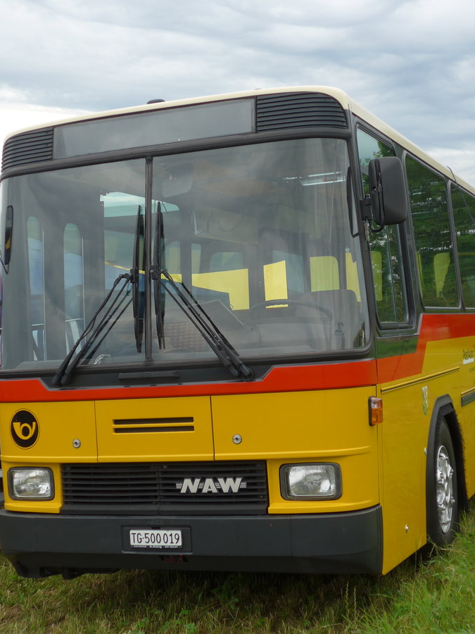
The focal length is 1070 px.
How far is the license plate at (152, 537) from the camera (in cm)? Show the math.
Opposite edges: (128, 538), (183, 539)
Real size ~ 29.1 cm
Size in pixels = sqrt((183 - 128)**2 + (539 - 538)**2) = 55 px
Distance = focal length * real size / size in pixels = 1070 * 29.1 / 55 = 566.1 cm
